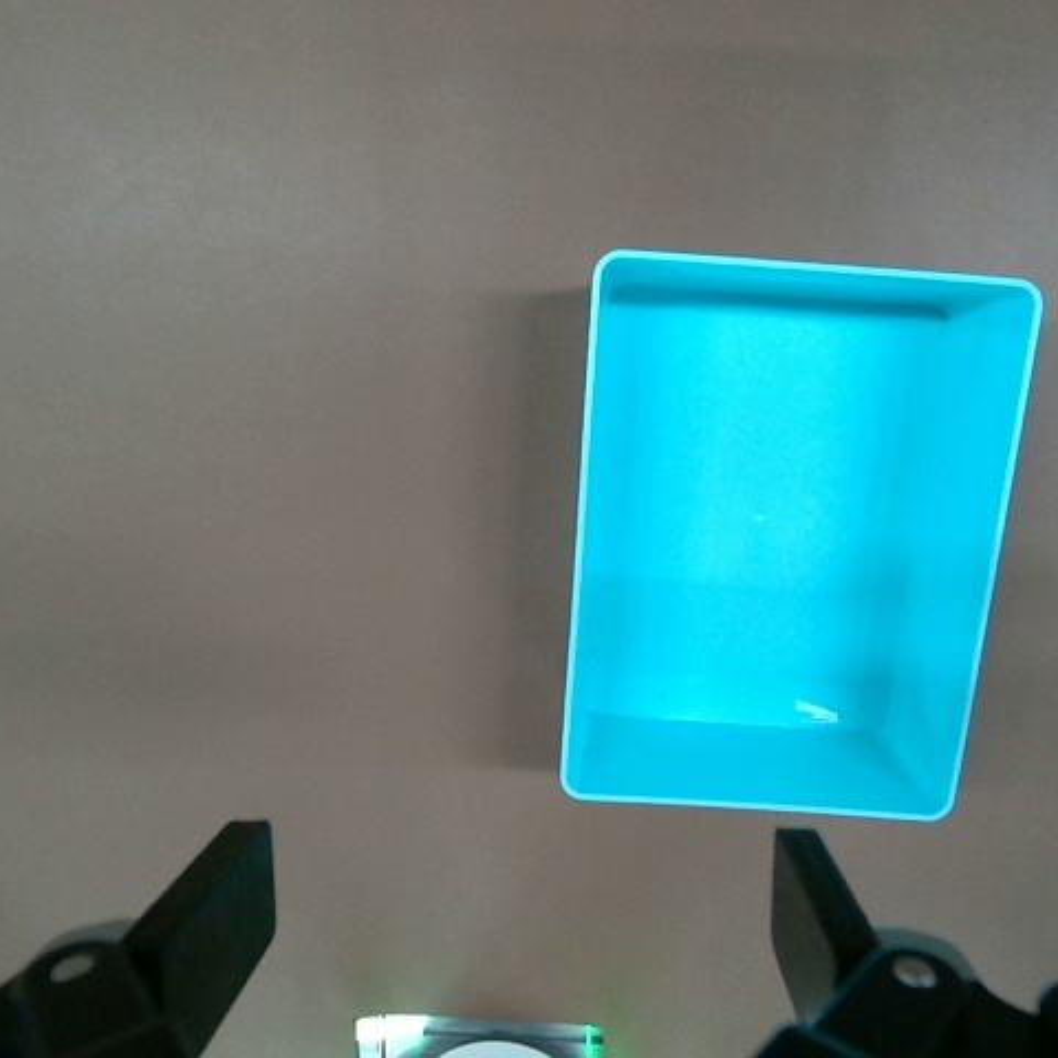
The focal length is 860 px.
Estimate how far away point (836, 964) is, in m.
0.11
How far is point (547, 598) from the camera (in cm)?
58.8
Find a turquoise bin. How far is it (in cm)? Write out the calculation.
Position in the image: (799, 428)
Opposite edges: (578, 522), (997, 552)
Span in pixels = sqrt((997 - 578)^2 + (552 - 522)^2) = 420 px
Actual span ≈ 26.0 cm
Depth = focal length * actual span / span in pixels = 860 * 26.0 / 420 = 53.2 cm
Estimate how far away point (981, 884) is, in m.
0.63
